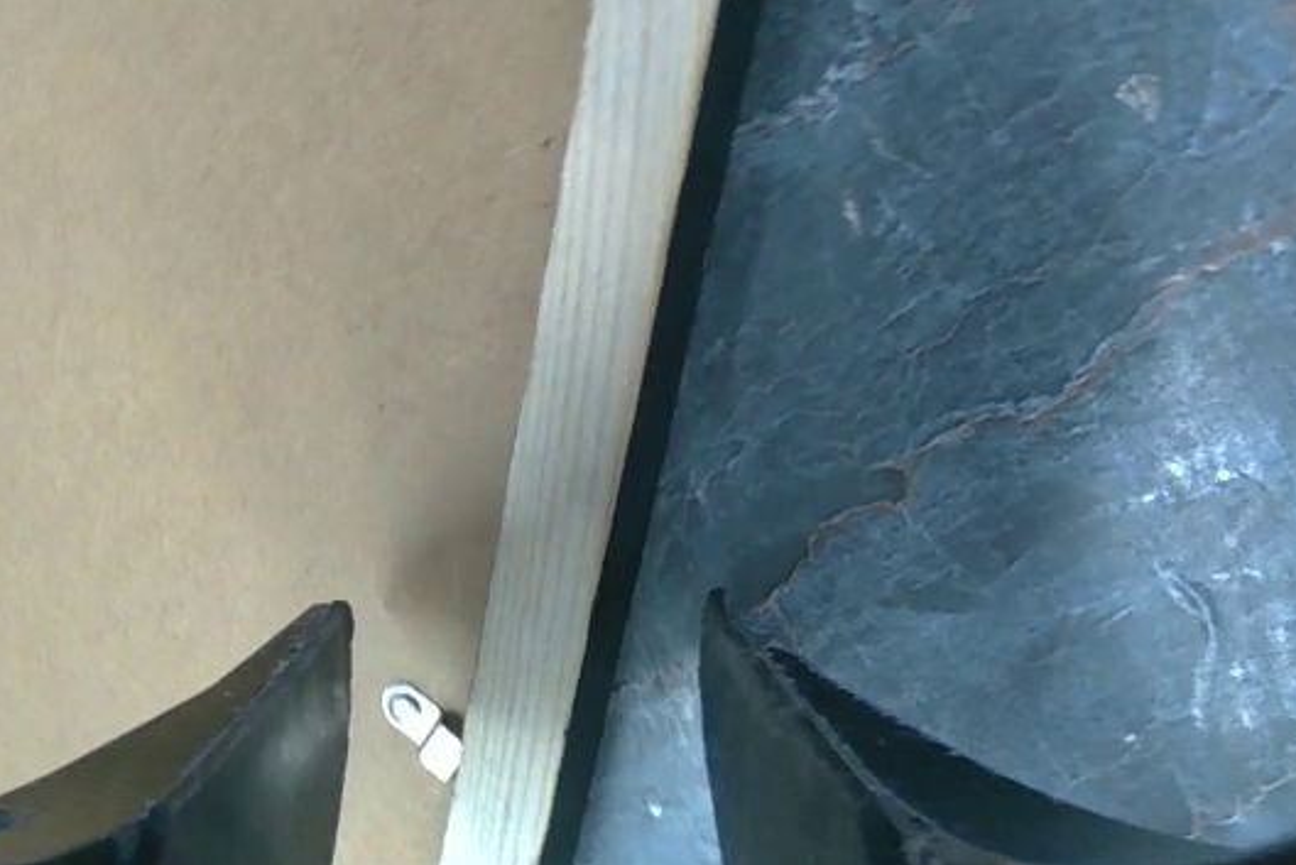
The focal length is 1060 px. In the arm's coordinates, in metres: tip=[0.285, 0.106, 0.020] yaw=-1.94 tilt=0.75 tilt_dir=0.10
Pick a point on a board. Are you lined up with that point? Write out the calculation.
Board: pixel (648, 18)
Spot straight below the gripper: (529, 622)
Error right in the image ≈ 0.017 m
Error up in the image ≈ 0.077 m
Image right, in the arm's axes = (cos(yaw), sin(yaw)) = (cos(-1.94), sin(-1.94)) = (-0.361, -0.933)
Image up, in the arm's axes = (-sin(yaw), cos(yaw)) = (0.933, -0.361)
Move = error right × image right + error up × image up = 0.017 × (-0.361, -0.933) + 0.077 × (0.933, -0.361) = (0.066, -0.044) m
Target = tip + move = (0.285, 0.106) + (0.066, -0.044) = (0.351, 0.062) m
Length of the move = √(0.066² + (-0.044)²) = 0.079 m
Lined up (within 0.02 m)? 0.079 ≥ 0.02, so no
